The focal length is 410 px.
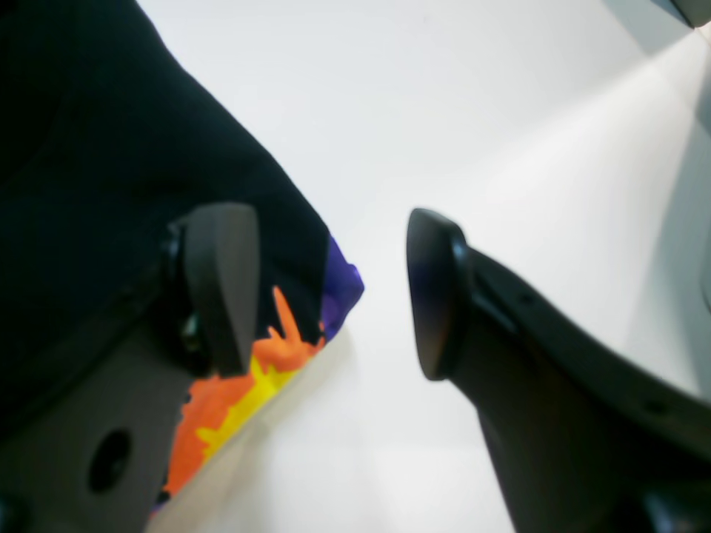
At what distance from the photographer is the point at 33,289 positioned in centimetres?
14.8

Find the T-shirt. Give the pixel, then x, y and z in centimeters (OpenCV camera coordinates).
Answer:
(41,192), at (-12.4, -2.9, 15.2)

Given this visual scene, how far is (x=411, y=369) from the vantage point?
0.769 feet

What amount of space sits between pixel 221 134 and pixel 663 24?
0.55 metres

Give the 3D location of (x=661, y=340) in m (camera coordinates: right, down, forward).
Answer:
(0.253, 0.062, 0.351)

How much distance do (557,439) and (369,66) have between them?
251mm

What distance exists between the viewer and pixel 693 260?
40.0 centimetres

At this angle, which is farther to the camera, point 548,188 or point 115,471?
point 548,188

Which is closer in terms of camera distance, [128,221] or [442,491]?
[128,221]

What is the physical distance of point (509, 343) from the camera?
0.07 metres

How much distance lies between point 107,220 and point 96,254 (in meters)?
0.01

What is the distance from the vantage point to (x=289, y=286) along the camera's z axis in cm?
18.1

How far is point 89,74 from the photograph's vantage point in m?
0.15

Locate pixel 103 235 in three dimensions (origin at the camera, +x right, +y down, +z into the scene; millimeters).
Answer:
(-103, -13, 160)

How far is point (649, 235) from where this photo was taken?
0.37 metres

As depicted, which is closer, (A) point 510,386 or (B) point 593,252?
(A) point 510,386

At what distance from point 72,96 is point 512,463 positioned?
7.54 inches

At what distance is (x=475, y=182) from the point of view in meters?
0.28
